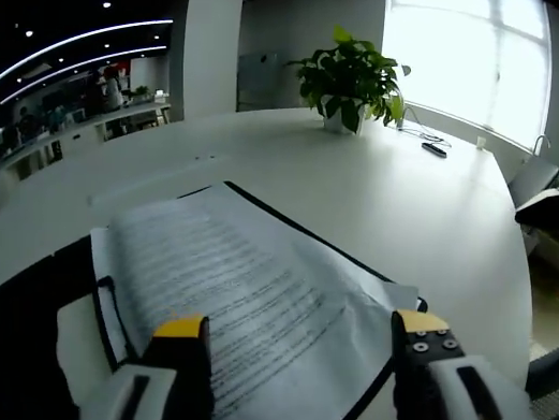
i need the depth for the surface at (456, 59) 123.9 centimeters
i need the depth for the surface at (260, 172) 39.0 centimeters
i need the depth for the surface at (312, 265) 19.1 centimeters
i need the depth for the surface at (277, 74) 281.4 centimeters
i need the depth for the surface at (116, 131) 304.9 centimeters
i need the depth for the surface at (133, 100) 326.0 centimeters
